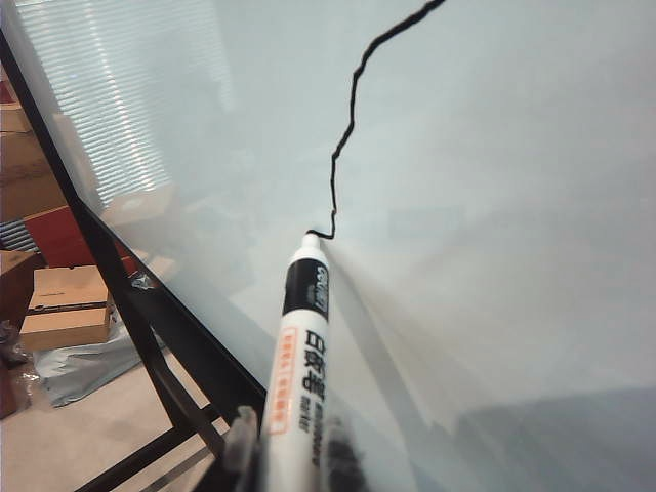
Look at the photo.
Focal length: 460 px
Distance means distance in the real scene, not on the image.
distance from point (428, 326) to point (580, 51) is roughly 3.8 inches
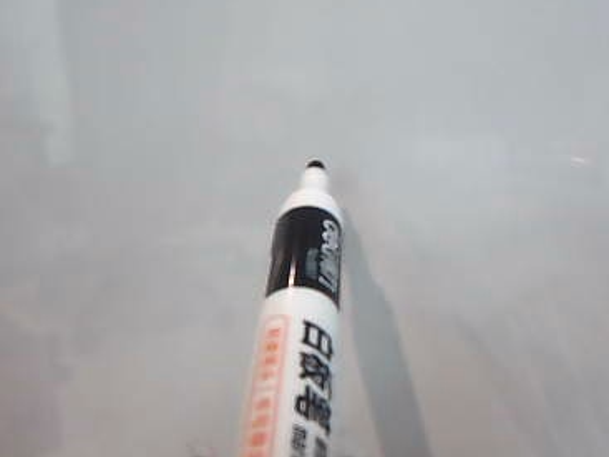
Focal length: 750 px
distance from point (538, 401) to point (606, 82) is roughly 2.9 inches
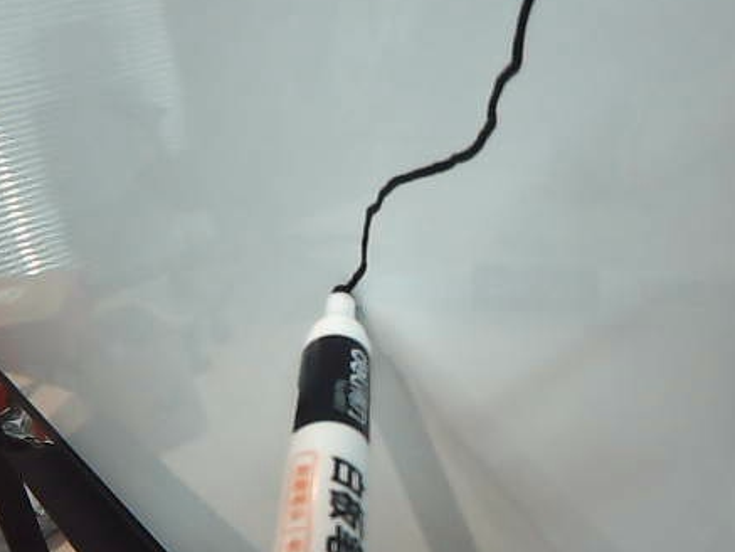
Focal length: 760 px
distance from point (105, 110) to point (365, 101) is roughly 5.8 inches
